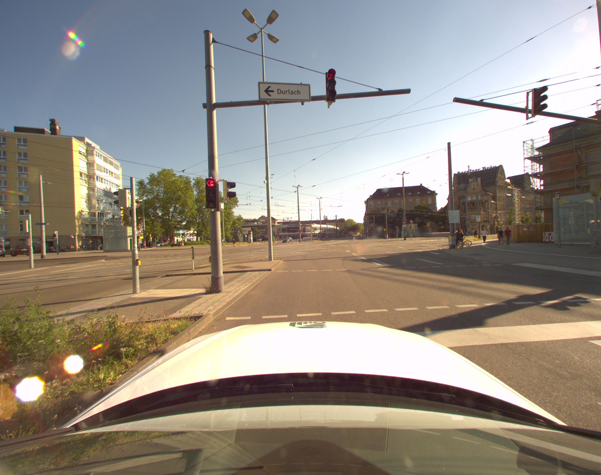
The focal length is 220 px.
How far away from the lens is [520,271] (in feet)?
30.4

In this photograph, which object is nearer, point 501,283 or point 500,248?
point 501,283

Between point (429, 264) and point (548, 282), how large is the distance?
500 centimetres

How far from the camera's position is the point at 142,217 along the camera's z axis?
179ft

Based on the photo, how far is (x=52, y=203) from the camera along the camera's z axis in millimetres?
44159

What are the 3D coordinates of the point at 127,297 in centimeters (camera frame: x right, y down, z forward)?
(-505, 172, 642)

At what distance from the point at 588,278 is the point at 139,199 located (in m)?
69.8

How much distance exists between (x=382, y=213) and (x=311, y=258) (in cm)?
6891

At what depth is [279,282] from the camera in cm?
780

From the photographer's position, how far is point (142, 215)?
176 feet

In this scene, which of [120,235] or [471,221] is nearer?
[120,235]

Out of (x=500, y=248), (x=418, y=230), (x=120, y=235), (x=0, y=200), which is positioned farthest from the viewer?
(x=418, y=230)

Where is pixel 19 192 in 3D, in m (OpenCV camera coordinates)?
(-54.34, -8.23, 42.83)

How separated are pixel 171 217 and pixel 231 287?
58.4 m

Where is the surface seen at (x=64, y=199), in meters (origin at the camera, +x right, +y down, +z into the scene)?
(-47.83, -7.17, 44.75)

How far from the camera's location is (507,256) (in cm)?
1437

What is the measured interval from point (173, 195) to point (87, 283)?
50.7 meters

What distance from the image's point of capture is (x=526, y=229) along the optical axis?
995 inches

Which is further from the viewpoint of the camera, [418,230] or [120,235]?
[418,230]

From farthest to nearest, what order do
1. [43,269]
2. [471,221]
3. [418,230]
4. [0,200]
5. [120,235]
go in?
[471,221] → [418,230] → [0,200] → [120,235] → [43,269]

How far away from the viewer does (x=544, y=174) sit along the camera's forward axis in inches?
1047

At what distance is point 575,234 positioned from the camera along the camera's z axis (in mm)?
18887

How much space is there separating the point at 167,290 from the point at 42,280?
7.72 m
